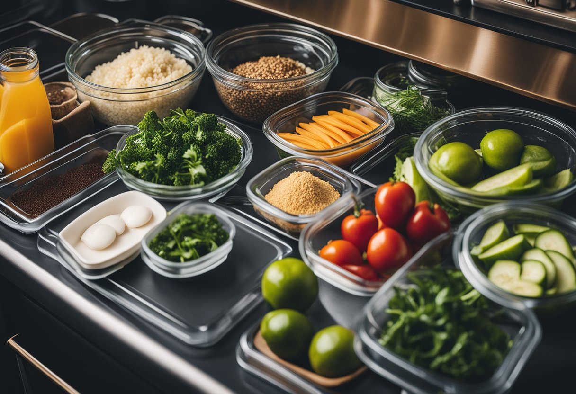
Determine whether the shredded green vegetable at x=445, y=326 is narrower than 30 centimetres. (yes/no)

yes

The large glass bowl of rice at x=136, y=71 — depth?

~117.3 centimetres

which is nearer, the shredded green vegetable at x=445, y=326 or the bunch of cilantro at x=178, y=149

the shredded green vegetable

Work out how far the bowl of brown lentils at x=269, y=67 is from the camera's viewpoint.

~119.5 centimetres

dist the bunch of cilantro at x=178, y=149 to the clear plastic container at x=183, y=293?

~19.8 centimetres

